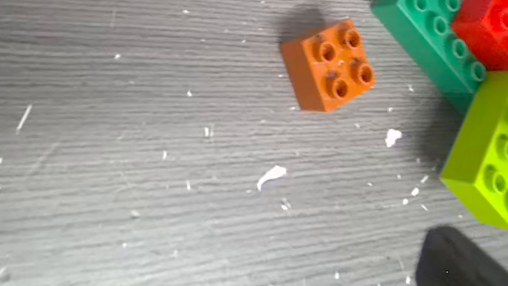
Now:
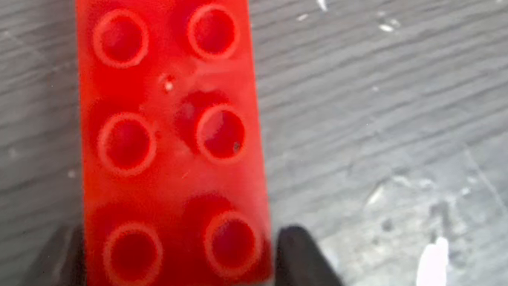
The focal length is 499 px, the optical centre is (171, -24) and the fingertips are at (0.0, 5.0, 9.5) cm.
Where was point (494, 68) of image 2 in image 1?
[325, 241]
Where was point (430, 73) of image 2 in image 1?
[297, 236]
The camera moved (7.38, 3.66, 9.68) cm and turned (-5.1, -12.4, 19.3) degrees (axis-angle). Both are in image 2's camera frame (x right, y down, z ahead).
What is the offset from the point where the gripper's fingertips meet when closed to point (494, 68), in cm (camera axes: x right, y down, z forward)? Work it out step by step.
Match in image 1: (325, 241)
Lens distortion: small, but non-square pixels can throw off triangulation
Depth ≈ 11.4 cm
Right of the camera = (x - centre x) * depth / focal length = (494 - 171) * 11.4 / 499 = 7.4 cm
Down from the camera = (y - centre y) * depth / focal length = (68 - (-24)) * 11.4 / 499 = 2.1 cm
Offset = (right, down, depth) - fingertips = (7.4, 2.1, 11.4) - (0.0, 5.0, 9.5) = (7.4, -2.9, 1.9) cm
Would closing now pinch that exact spot? no
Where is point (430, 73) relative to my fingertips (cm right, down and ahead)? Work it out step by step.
Match in image 1: (297, 236)
Lens distortion: small, but non-square pixels can throw off triangulation
Depth ≈ 11.2 cm
Right of the camera = (x - centre x) * depth / focal length = (430 - 171) * 11.2 / 499 = 5.8 cm
Down from the camera = (y - centre y) * depth / focal length = (73 - (-24)) * 11.2 / 499 = 2.2 cm
Offset = (right, down, depth) - fingertips = (5.8, 2.2, 11.2) - (0.0, 5.0, 9.5) = (5.8, -2.8, 1.7) cm
Would closing now pinch that exact spot? no
